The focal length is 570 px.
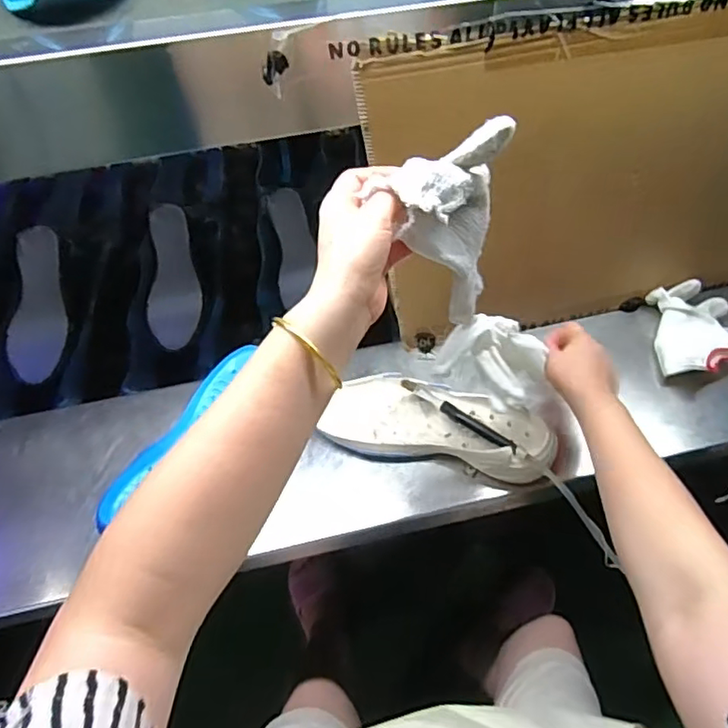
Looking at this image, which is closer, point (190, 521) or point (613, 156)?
point (190, 521)

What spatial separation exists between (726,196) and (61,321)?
3.048ft

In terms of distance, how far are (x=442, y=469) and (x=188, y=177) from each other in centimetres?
88.9

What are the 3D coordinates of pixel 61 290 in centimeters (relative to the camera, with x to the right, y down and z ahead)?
(-45.7, -11.7, 92.1)

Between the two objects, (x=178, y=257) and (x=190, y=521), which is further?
(x=178, y=257)

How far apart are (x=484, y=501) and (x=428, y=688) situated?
28.29 inches

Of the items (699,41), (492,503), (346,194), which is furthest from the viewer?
(492,503)

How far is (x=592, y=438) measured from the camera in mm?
478

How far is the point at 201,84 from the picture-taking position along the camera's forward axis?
31.48 inches

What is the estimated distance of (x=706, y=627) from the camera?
32.0 centimetres

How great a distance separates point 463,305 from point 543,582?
3.256 ft

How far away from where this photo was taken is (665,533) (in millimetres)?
375

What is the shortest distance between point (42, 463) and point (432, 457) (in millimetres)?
468

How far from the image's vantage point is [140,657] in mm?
292

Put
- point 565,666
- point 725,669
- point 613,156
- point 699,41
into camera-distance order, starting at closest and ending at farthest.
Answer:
point 725,669, point 699,41, point 613,156, point 565,666

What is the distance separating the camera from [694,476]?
0.677 m

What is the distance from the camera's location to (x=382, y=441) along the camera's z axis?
0.658 m

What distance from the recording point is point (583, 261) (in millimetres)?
662

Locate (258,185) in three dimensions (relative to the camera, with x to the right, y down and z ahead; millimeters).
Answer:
(-193, -337, 1067)

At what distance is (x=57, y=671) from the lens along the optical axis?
27.9 centimetres

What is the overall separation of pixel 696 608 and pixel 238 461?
0.287m

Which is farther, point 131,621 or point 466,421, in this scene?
point 466,421

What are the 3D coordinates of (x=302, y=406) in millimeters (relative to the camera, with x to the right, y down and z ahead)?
(-35, 24, 350)
